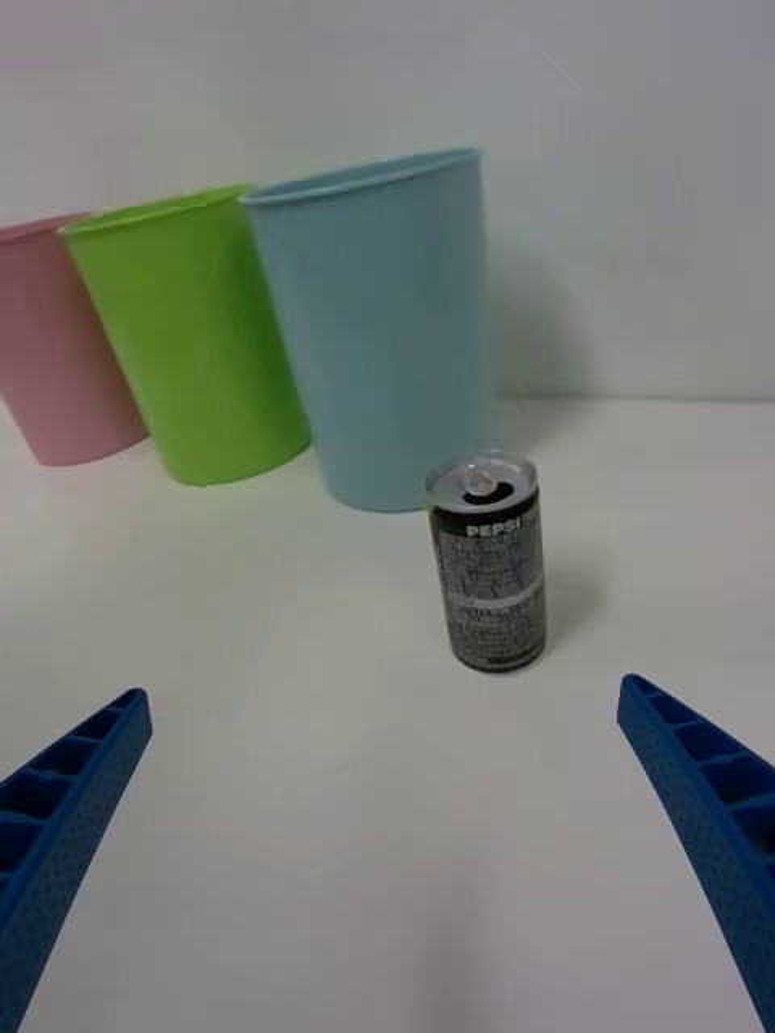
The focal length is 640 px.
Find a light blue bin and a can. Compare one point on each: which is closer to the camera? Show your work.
Light blue bin: at (385, 325), depth ~ 39.6 cm
Can: at (488, 560), depth ~ 28.4 cm
Compare the depths: 28.4 < 39.6
Closer: can
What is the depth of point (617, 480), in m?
0.456
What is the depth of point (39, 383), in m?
0.622
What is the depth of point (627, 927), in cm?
21.7
